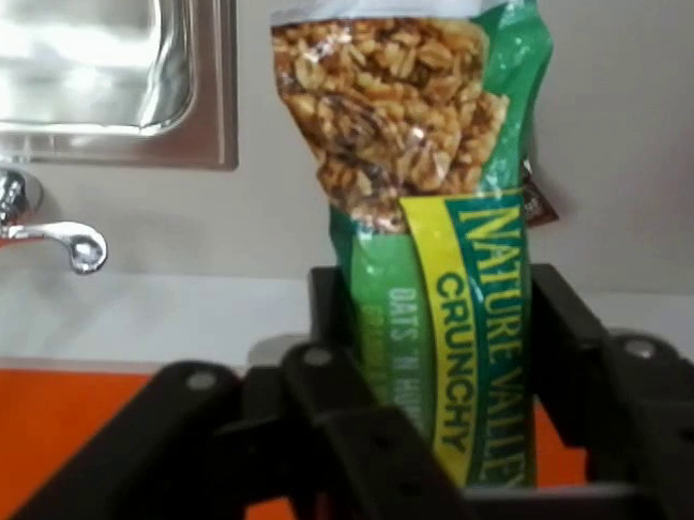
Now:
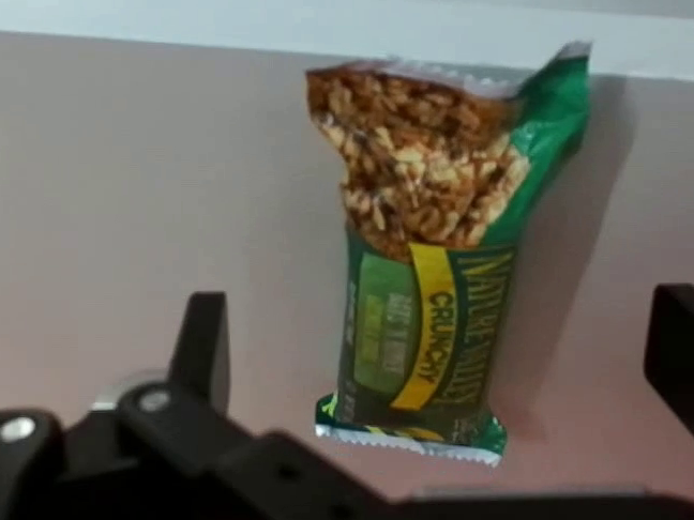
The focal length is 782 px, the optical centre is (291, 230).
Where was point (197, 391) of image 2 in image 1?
on the gripper
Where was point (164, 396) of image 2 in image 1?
on the gripper
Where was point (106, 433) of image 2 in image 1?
on the gripper
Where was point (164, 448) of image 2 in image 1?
on the gripper
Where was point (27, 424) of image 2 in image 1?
on the gripper
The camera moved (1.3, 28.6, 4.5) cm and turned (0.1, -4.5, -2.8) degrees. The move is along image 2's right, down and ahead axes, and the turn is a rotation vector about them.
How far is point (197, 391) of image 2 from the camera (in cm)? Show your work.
Same point in image 1: it moves with the camera, so can't triangulate
Depth by eye: about 11.9 cm
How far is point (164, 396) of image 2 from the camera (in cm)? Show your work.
Same point in image 1: it moves with the camera, so can't triangulate
Depth by eye: about 11.4 cm
